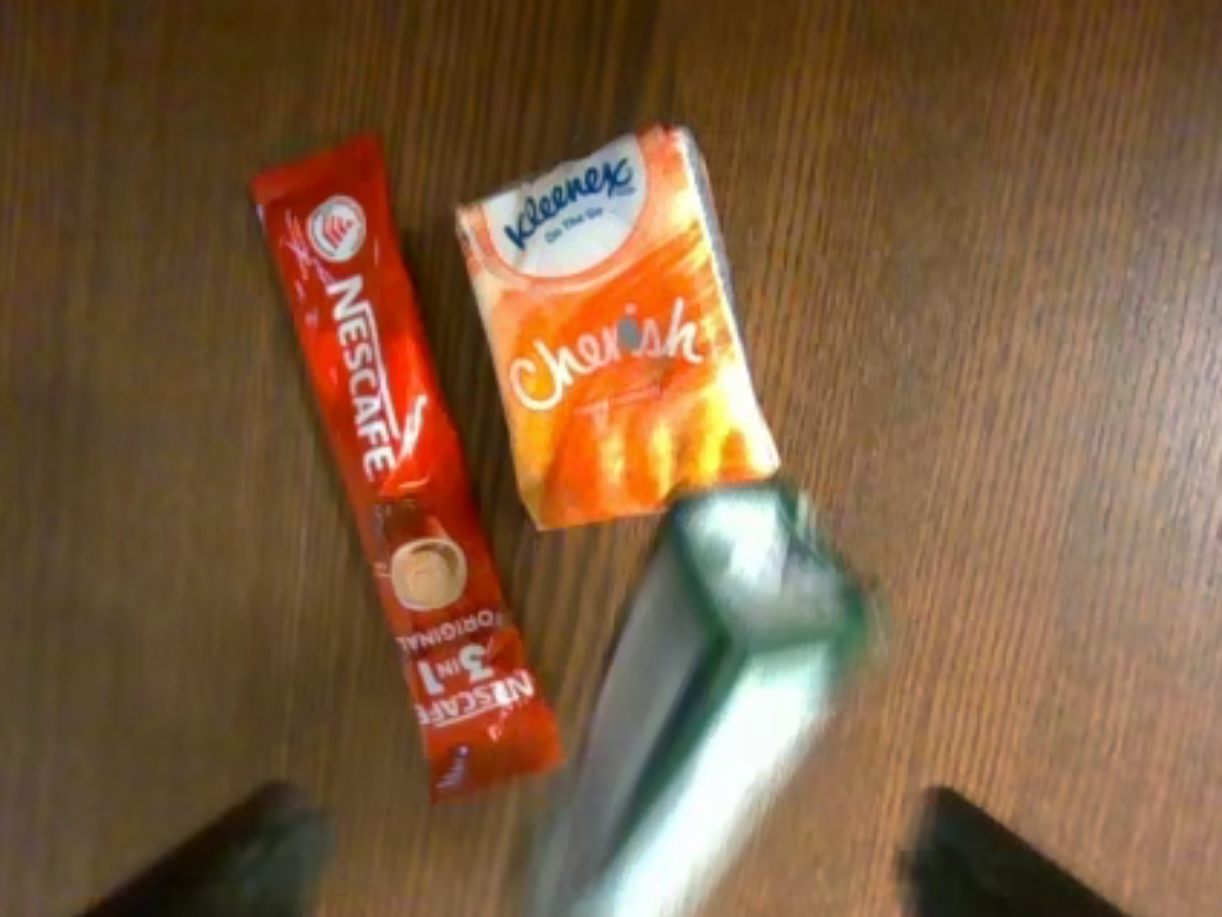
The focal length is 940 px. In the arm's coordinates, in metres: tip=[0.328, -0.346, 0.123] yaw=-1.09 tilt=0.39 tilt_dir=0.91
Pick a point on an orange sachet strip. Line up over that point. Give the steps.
Orange sachet strip: pixel (321, 194)
Where the gripper would land: (700, 598)
Gap right in the picture ≈ -0.092 m
Gap up in the picture ≈ 0.096 m
Picture right, in the arm's axes = (cos(yaw), sin(yaw)) = (cos(-1.09), sin(-1.09)) = (0.462, -0.887)
Picture up, in the arm's axes = (-sin(yaw), cos(yaw)) = (0.887, 0.462)
Move = gap right · picture right + gap up · picture up = -0.092 · (0.462, -0.887) + 0.096 · (0.887, 0.462) = (0.043, 0.126) m
New position = tip + move = (0.328, -0.346) + (0.043, 0.126) = (0.371, -0.220) m
Length of the move = √(0.043² + 0.126²) = 0.133 m
Lined up already (within 0.02 m)? 0.133 ≥ 0.02, so no
